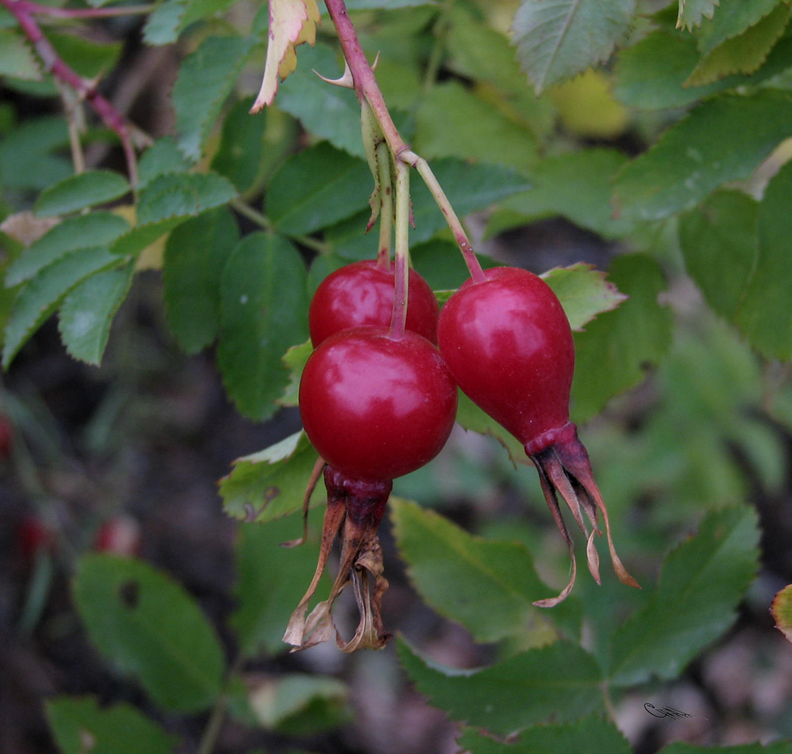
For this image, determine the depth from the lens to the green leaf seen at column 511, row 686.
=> about 15.5 cm
